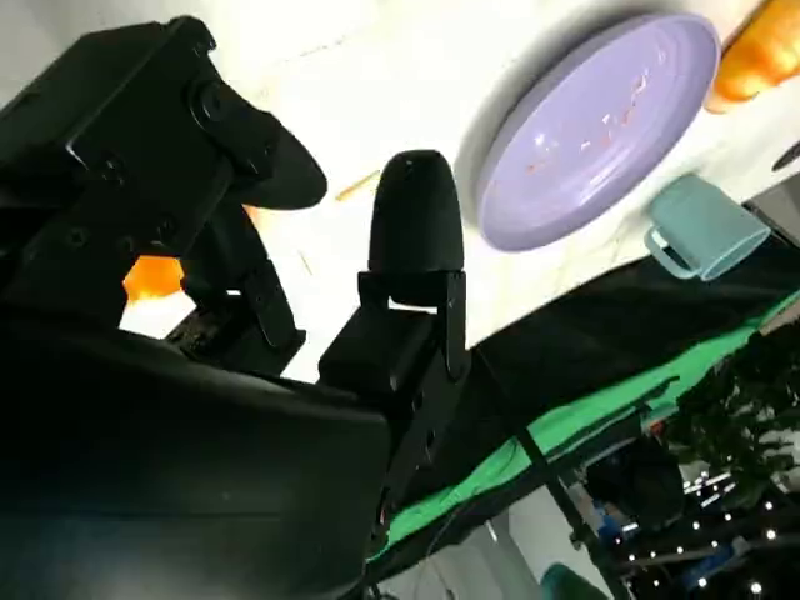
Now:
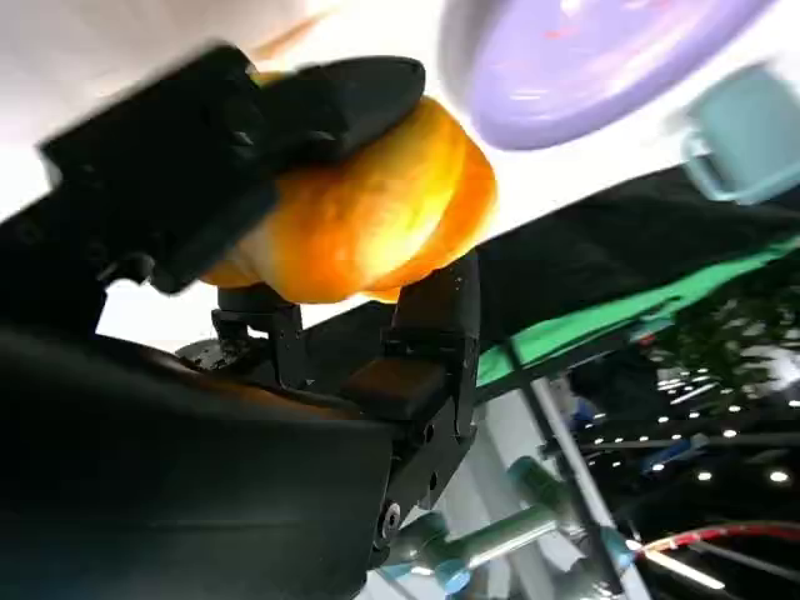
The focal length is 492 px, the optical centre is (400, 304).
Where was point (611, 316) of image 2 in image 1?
[617, 401]
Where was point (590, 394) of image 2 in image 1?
[614, 499]
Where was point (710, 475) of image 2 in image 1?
[761, 587]
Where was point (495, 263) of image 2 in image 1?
[502, 359]
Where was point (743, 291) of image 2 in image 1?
[744, 375]
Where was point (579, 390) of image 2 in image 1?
[601, 496]
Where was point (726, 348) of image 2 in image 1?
[743, 436]
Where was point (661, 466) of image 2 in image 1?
[705, 582]
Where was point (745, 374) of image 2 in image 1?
[769, 462]
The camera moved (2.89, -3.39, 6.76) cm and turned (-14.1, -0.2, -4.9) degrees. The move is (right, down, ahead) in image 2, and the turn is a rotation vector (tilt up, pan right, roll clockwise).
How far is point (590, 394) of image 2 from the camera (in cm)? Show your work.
In image 1: (614, 499)
Lens distortion: small
Corrected for the turn = (614, 499) rotated by (14.1, 0.2, 4.9) degrees = (590, 385)
Shift in y = 385 - 394 = -9 px, too small to triangulate
Estimated depth ≈ 300.6 cm
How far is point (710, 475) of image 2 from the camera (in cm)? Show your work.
In image 1: (761, 587)
Lens distortion: small
Corrected for the turn = (761, 587) rotated by (14.1, 0.2, 4.9) degrees = (707, 469)
Shift in y = 469 - 475 = -6 px, too small to triangulate
Estimated depth ≈ 501.2 cm
